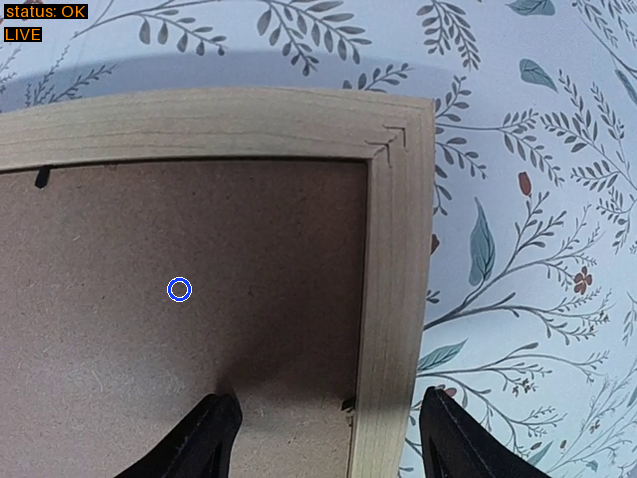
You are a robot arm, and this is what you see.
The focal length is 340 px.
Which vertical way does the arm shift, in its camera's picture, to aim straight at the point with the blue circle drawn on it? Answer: up
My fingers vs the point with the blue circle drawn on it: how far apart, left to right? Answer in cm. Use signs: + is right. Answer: -4.1
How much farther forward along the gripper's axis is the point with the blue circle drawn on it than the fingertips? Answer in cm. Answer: 1.2
